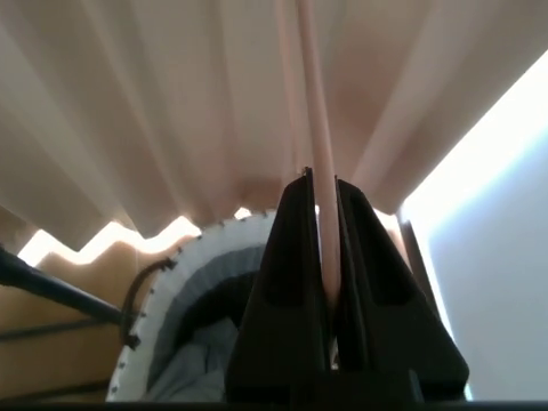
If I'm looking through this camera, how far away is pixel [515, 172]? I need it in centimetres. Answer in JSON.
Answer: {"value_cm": 64.7}
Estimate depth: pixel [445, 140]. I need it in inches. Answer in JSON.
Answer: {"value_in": 30.8}
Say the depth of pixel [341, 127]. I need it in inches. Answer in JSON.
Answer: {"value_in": 28.0}
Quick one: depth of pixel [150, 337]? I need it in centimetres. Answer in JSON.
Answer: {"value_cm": 65.0}
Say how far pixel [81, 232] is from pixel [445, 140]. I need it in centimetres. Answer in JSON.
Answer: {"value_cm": 86.4}
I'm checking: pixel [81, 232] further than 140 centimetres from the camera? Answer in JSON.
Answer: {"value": false}
